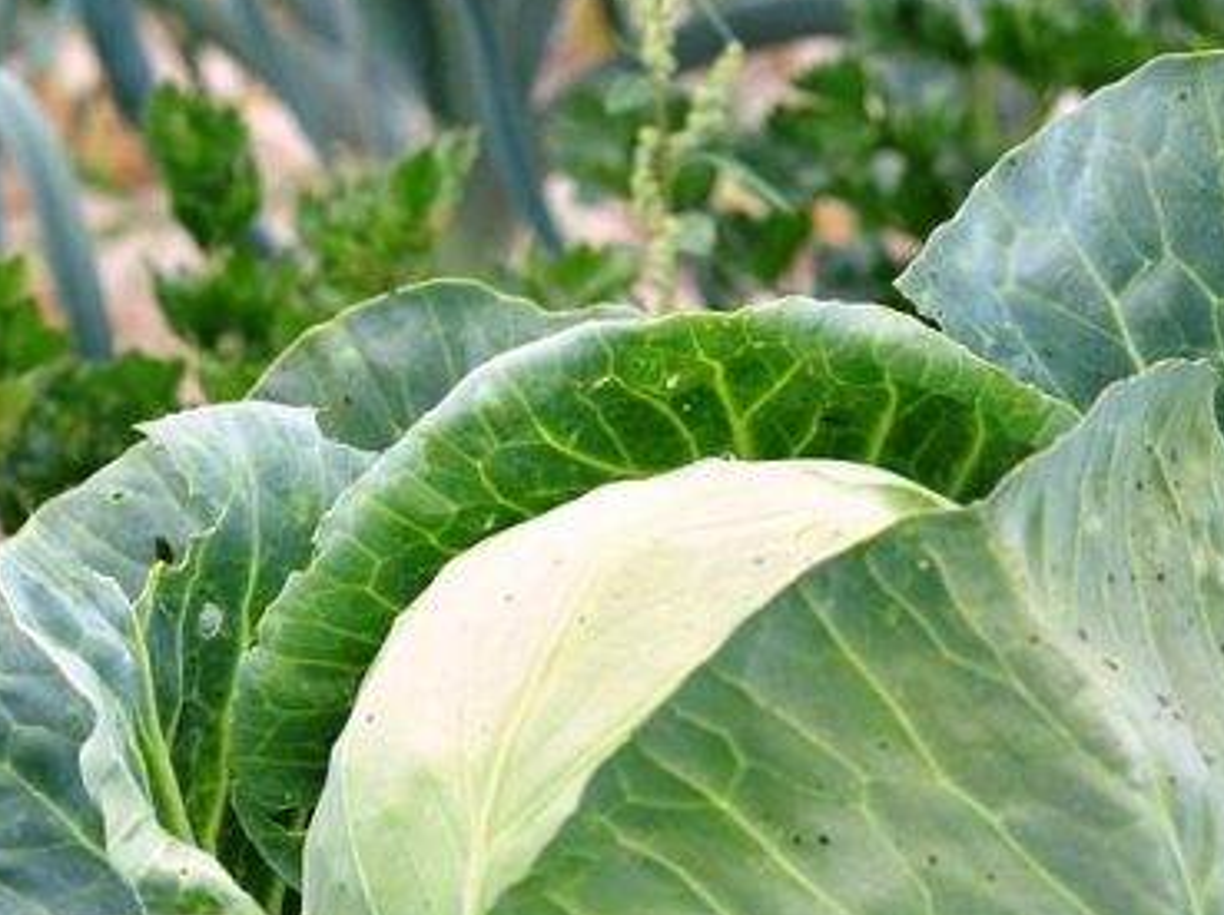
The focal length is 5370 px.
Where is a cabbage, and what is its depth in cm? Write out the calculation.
Location: (548, 681)
Edge pixels: (303, 913), (847, 462)
Size in pixels = √((847 - 303)² + (913 - 462)²) = 707 px
Real size ≈ 13.9 cm
Distance from the camera = focal length × real size / size in pixels = 5370 × 13.9 / 707 = 105.6 cm
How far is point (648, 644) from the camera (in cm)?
104.4
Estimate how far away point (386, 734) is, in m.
1.07
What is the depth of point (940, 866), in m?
1.03
